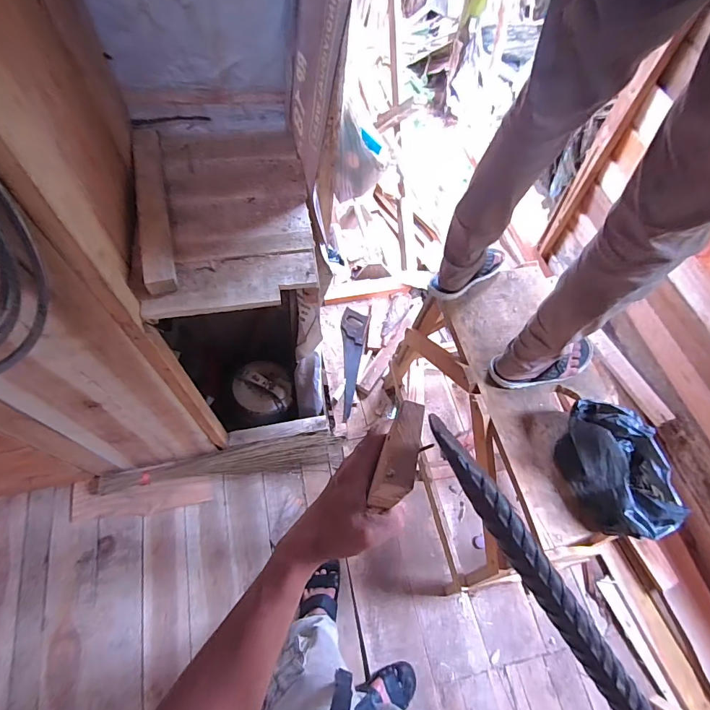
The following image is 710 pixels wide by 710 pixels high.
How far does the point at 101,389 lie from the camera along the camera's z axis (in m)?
0.895

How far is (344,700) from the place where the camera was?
0.470m

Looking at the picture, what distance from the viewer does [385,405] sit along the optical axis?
61.10 inches

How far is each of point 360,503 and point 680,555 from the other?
1410mm

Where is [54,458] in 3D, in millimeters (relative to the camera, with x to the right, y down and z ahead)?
(-886, 307, 1158)

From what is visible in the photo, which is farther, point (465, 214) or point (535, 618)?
point (535, 618)

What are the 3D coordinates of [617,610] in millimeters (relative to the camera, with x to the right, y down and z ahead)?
(802, 786, 1213)

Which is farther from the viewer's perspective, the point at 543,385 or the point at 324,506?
the point at 543,385

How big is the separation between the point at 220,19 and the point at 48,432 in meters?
1.050

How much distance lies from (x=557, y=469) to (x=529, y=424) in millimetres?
105

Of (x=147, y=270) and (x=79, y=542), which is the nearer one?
(x=147, y=270)

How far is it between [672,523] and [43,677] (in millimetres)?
1666

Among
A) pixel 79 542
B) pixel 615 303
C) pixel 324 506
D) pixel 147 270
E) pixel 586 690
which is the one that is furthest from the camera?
pixel 79 542

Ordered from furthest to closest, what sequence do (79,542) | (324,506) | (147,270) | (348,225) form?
(348,225), (79,542), (147,270), (324,506)

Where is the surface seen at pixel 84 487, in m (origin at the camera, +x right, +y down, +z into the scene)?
(-0.937, 0.462, 1.354)

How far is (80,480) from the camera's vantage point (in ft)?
4.420

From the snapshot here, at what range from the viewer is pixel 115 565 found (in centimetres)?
125.6

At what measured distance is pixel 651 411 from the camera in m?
1.333

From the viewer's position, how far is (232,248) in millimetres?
874

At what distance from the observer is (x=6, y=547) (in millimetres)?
1248

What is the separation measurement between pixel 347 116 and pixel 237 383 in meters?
1.042

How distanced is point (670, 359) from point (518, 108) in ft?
3.669

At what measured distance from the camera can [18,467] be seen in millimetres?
1255
